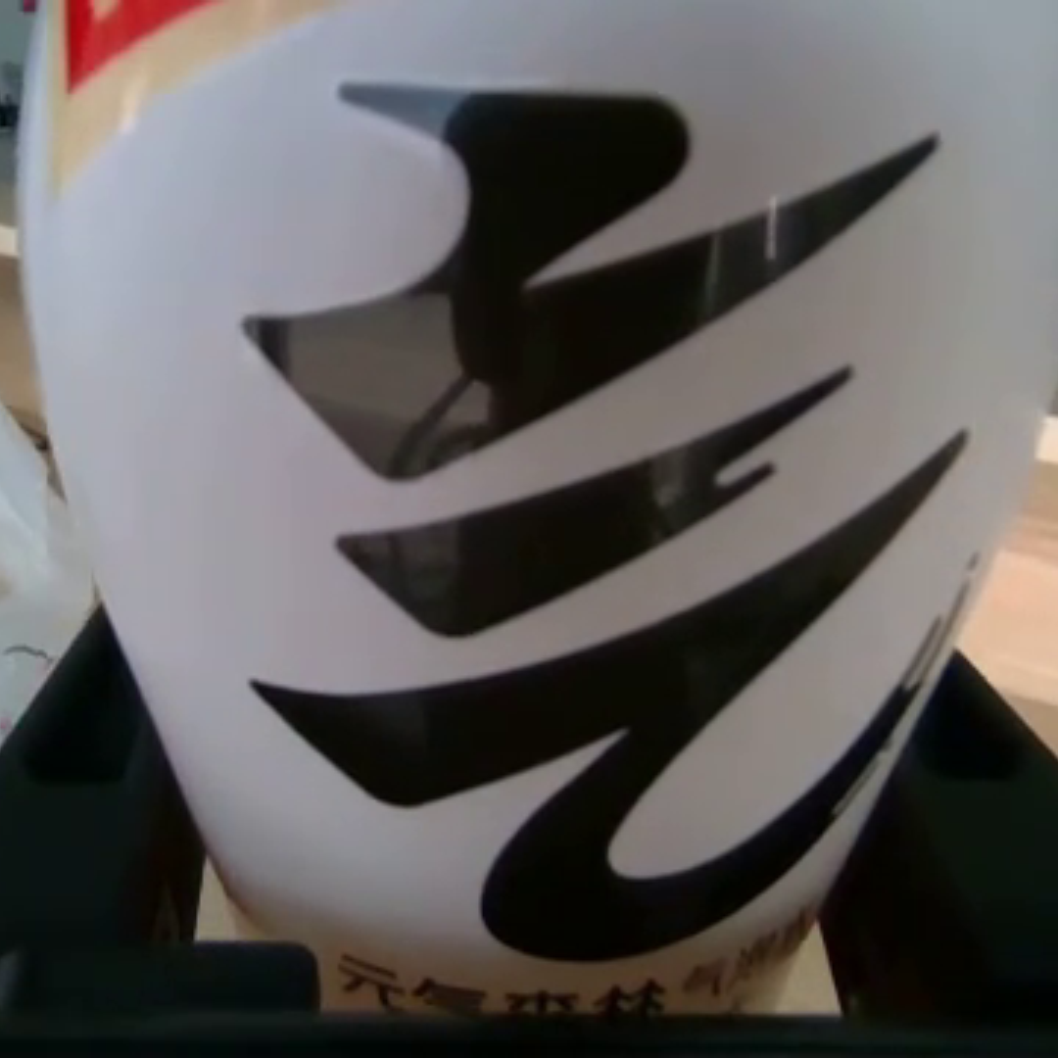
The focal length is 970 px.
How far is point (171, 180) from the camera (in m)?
0.052
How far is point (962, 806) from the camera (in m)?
0.075
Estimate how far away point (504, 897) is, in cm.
7.1
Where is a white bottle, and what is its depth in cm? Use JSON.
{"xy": [551, 295], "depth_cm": 5.1}
